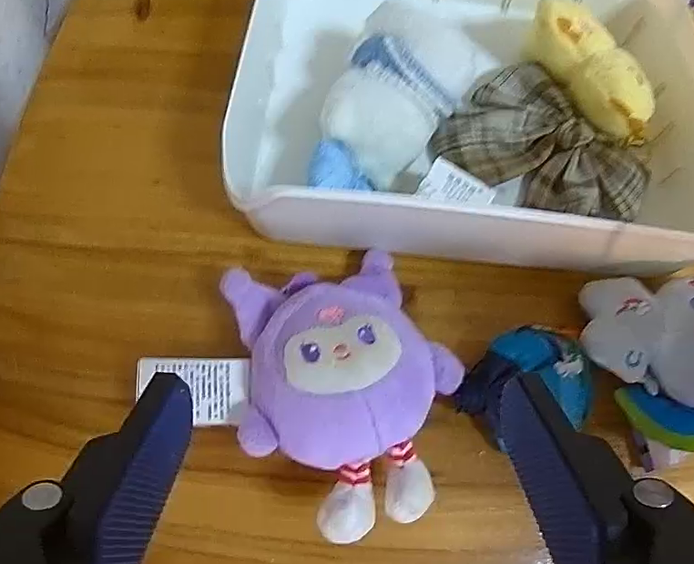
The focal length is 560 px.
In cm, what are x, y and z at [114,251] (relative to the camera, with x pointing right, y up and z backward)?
(-14.0, 1.7, -31.8)

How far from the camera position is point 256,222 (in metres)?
0.297

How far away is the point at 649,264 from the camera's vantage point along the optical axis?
11.89 inches

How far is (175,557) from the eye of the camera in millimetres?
257

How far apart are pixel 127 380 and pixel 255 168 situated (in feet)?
0.484

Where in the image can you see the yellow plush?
(589,67)

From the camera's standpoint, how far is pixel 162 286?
1.013ft

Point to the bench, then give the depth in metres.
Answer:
[84, 140], 0.345 metres

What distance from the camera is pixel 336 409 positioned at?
0.250 metres

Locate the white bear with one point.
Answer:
[395, 93]

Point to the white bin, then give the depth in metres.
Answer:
[485,236], 0.286 metres

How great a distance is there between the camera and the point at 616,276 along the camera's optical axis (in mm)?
324

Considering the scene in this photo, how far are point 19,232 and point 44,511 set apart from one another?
0.311 metres

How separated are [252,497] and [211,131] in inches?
8.82

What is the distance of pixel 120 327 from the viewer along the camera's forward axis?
11.83 inches

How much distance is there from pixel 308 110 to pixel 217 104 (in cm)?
6.1

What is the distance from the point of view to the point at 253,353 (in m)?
0.277

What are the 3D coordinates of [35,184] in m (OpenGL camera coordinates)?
(-0.210, 0.063, -0.333)

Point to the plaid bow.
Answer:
(541, 148)
